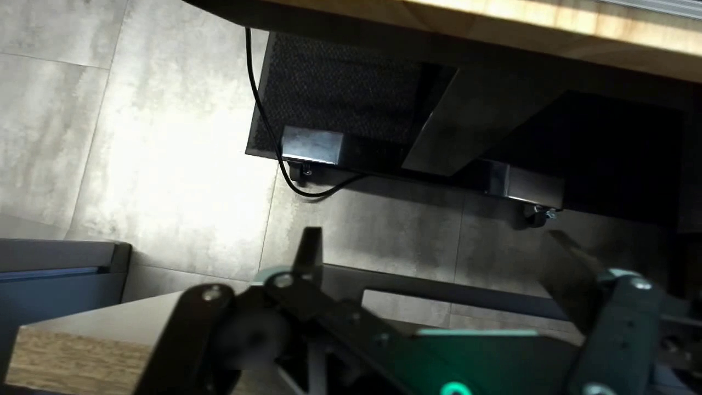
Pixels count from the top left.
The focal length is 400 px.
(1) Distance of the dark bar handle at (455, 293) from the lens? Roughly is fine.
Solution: 208 millimeters
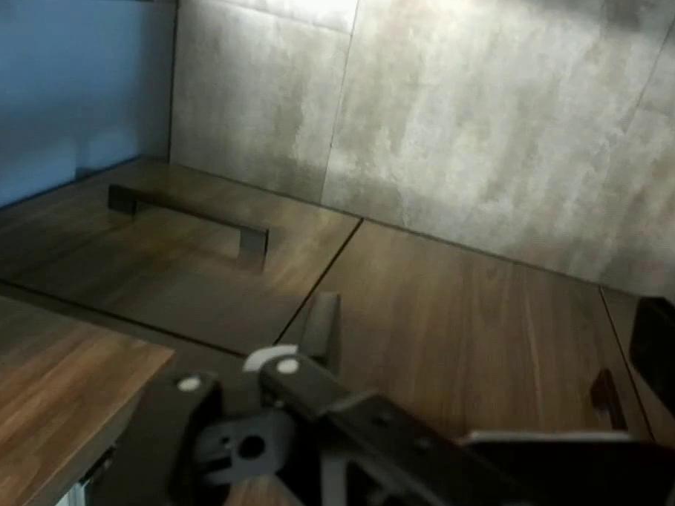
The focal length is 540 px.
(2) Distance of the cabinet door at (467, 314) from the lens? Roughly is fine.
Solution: 695 millimeters
